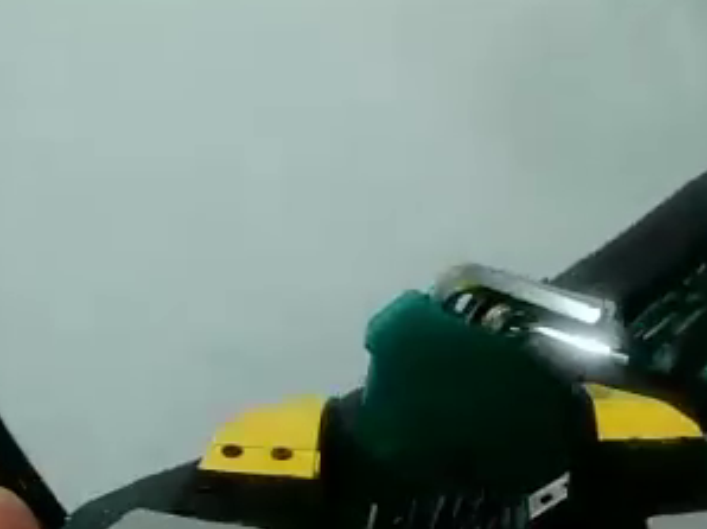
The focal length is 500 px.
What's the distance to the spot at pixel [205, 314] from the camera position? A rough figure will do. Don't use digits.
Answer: six hundred forty-one millimetres
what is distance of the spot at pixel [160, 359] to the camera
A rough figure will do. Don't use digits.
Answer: six hundred forty-four millimetres
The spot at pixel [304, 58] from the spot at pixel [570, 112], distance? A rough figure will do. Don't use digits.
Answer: three hundred seventy-nine millimetres
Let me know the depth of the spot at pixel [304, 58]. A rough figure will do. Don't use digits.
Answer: six hundred five millimetres
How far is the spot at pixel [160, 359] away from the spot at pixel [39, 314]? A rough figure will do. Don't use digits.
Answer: one hundred ninety-seven millimetres
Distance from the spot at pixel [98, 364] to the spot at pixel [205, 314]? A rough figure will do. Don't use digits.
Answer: one hundred eighty-six millimetres
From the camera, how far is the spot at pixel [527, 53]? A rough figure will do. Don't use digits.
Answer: six hundred twenty-four millimetres
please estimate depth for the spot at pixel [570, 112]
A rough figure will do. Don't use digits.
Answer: six hundred forty-one millimetres
